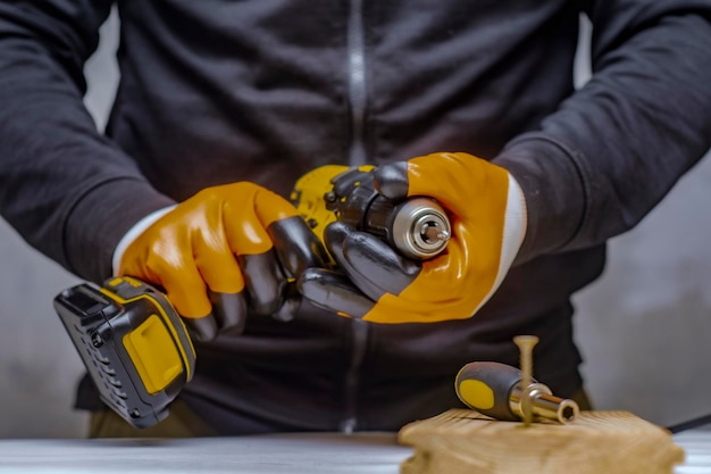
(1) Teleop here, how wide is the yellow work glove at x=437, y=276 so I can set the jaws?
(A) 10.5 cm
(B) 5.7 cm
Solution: A
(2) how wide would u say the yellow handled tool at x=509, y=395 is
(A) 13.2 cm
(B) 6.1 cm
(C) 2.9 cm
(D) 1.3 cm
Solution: C
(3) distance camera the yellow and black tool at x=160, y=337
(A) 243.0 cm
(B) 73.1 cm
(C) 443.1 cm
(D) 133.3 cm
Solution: B
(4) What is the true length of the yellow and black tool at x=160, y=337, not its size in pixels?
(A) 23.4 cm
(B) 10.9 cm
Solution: A
